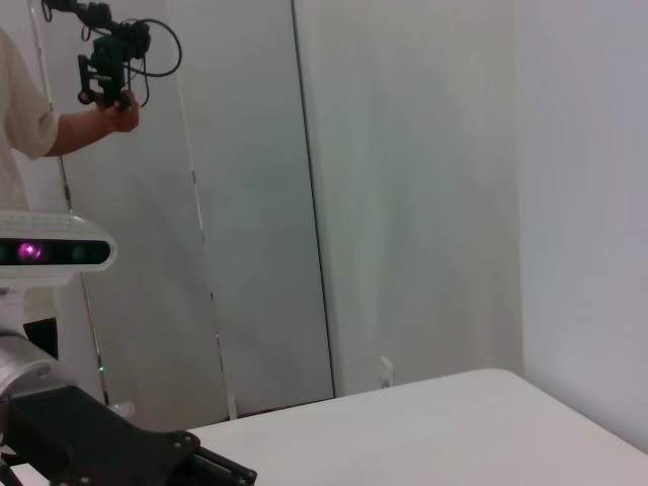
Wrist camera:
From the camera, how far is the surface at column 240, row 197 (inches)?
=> The depth is 67.3 inches.
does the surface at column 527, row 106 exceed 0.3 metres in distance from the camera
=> yep
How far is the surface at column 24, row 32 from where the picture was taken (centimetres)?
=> It's roughly 162.3 centimetres from the lens.
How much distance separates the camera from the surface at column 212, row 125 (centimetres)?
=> It's about 165.6 centimetres away.
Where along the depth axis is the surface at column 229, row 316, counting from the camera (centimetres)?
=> About 181.6 centimetres from the camera.
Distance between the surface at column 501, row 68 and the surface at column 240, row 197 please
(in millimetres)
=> 1045 millimetres or so.
